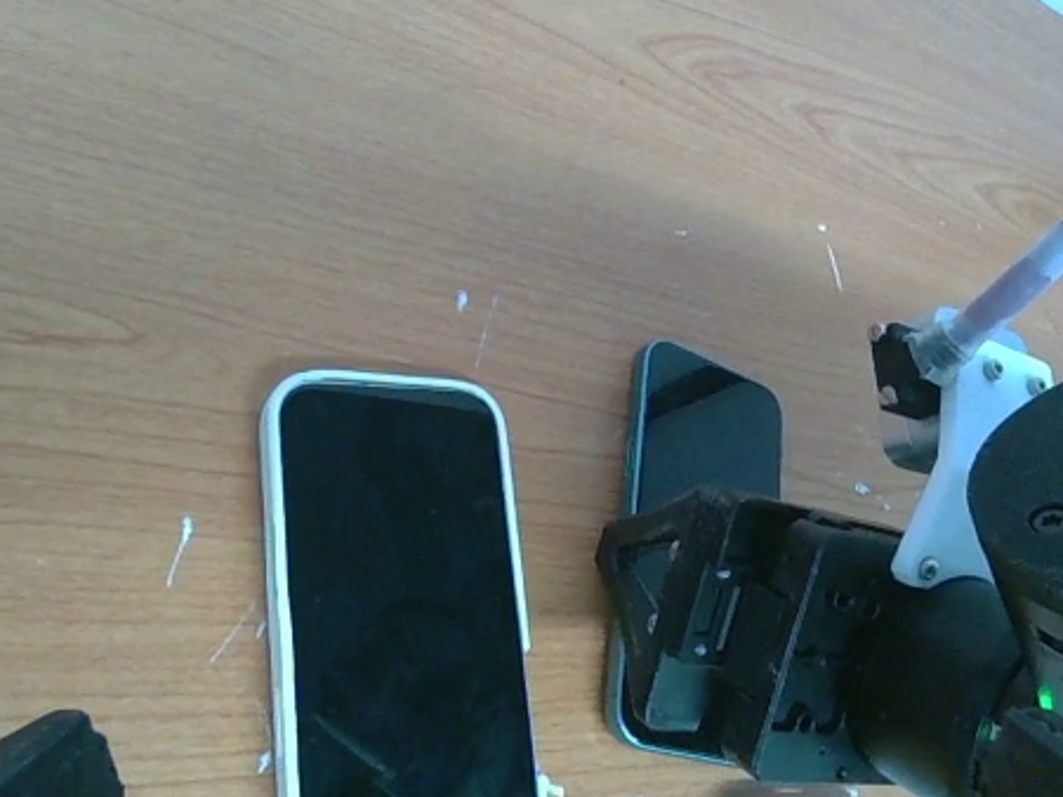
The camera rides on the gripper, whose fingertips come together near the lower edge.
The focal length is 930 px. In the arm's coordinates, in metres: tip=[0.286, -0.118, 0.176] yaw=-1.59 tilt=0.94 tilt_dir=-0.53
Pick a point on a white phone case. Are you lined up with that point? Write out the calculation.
White phone case: at (331, 378)
Spot straight below the gripper: (175, 765)
Error right in the picture: about 0.027 m
Error up in the picture: about 0.106 m
Picture right, in the arm's axes = (cos(yaw), sin(yaw)) = (cos(-1.59), sin(-1.59)) = (-0.019, -1.000)
Picture up, in the arm's axes = (-sin(yaw), cos(yaw)) = (1.000, -0.019)
Move = error right * picture right + error up * picture up = 0.027 * (-0.019, -1.000) + 0.106 * (1.000, -0.019) = (0.105, -0.029) m
Goal = tip + move = (0.286, -0.118) + (0.105, -0.029) = (0.391, -0.147) m
Distance to move = sqrt(0.105^2 + (-0.029)^2) = 0.109 m
Lined up (within 0.02 m)? 0.109 >= 0.02, so no
